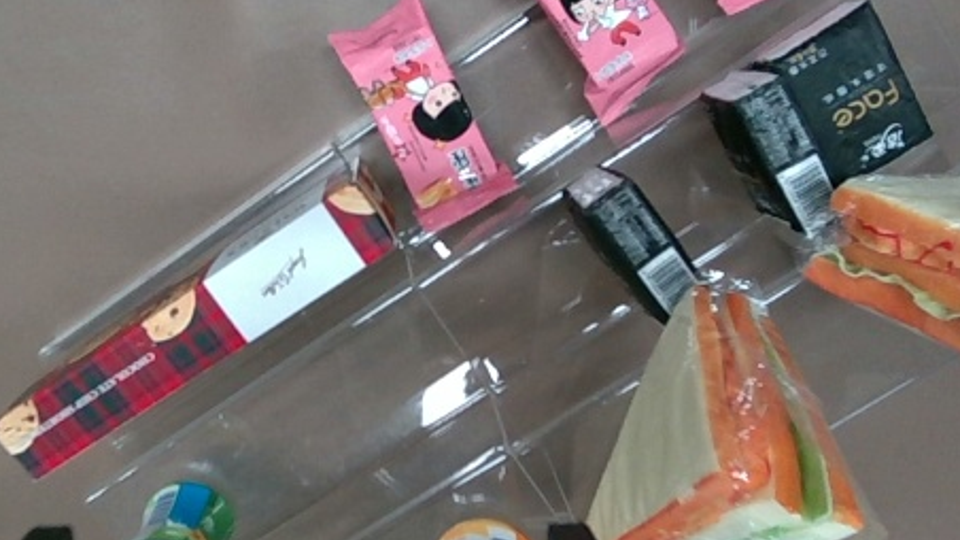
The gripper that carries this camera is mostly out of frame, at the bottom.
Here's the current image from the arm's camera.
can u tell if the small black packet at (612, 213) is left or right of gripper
Right

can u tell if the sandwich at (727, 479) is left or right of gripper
Right

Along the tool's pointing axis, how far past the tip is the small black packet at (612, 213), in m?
About 0.223 m

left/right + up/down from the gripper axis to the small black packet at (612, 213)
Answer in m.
Right: 0.118 m / up: 0.043 m

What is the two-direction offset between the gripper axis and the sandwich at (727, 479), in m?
Right: 0.135 m / down: 0.043 m

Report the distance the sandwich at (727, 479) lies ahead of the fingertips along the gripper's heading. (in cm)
About 12.8 cm

